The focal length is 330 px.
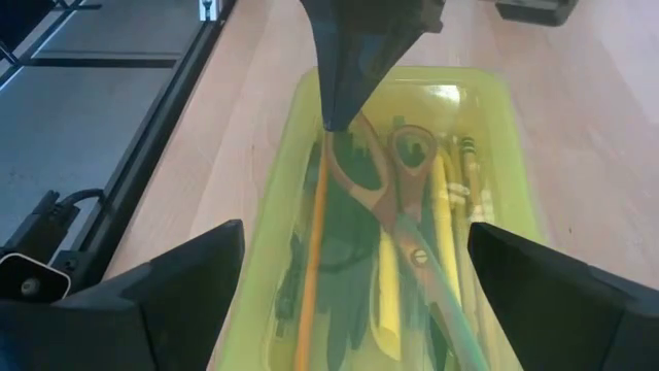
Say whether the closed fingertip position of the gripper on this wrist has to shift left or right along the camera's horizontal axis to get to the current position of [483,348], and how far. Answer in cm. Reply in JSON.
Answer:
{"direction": "right", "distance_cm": 7.0}

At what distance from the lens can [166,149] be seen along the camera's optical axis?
265 millimetres

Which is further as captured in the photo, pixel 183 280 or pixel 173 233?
pixel 173 233

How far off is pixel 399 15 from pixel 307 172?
11.9 centimetres

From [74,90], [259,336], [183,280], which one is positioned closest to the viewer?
[183,280]

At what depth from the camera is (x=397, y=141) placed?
25.3cm

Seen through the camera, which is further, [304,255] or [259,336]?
[304,255]

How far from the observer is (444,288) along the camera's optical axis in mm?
191

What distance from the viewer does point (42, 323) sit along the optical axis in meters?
0.042

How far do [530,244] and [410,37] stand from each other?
5.43 inches

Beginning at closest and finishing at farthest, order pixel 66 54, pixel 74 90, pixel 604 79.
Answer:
pixel 604 79 < pixel 74 90 < pixel 66 54

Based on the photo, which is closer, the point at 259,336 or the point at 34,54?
the point at 259,336

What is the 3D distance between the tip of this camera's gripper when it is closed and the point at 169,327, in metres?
0.061

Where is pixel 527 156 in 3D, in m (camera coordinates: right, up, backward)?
(0.144, 0.020, -0.239)

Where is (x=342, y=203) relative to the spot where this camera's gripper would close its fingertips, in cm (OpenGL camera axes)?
(-0.1, 0.5, -11.7)

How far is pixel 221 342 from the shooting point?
0.599ft

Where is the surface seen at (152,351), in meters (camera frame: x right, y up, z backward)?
(-0.034, -0.032, -0.063)

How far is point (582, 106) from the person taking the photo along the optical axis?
10.34 inches

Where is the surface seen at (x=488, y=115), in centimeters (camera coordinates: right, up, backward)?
(12.5, 5.3, -26.0)

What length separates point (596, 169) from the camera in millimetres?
230

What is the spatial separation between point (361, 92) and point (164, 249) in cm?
15.9

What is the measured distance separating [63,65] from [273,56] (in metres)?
1.878

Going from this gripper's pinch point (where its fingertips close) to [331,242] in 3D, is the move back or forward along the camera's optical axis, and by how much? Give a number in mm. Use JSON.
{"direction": "forward", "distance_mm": 102}

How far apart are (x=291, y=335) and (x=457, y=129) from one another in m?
0.188

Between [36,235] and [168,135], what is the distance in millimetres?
121

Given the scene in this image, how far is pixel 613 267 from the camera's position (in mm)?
192

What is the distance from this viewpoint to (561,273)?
7.0 centimetres
